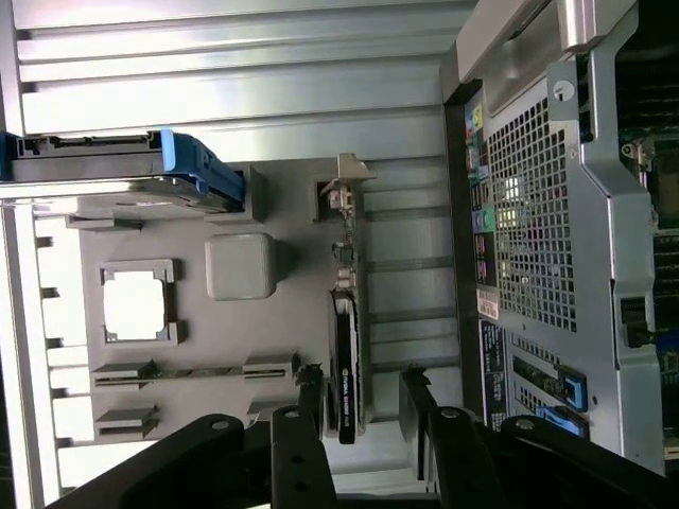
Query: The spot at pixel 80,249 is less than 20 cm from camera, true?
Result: No
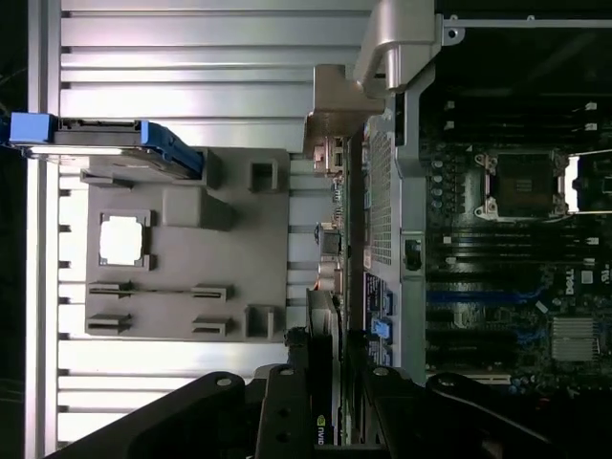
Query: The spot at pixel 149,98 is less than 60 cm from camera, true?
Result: Yes
